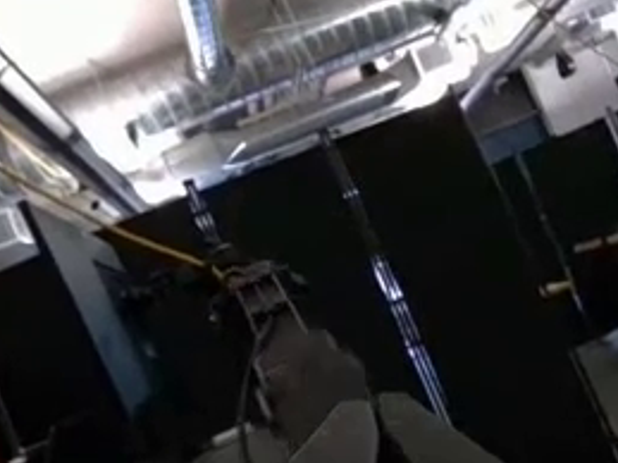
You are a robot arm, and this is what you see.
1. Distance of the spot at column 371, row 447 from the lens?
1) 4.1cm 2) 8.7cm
2) 8.7cm
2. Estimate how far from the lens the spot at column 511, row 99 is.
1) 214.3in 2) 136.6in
1) 214.3in
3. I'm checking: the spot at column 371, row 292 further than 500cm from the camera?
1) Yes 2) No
2) No
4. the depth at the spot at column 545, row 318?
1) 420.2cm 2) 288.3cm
2) 288.3cm
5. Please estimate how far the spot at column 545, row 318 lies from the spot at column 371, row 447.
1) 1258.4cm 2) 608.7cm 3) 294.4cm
3) 294.4cm
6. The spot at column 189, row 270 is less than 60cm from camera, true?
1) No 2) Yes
1) No
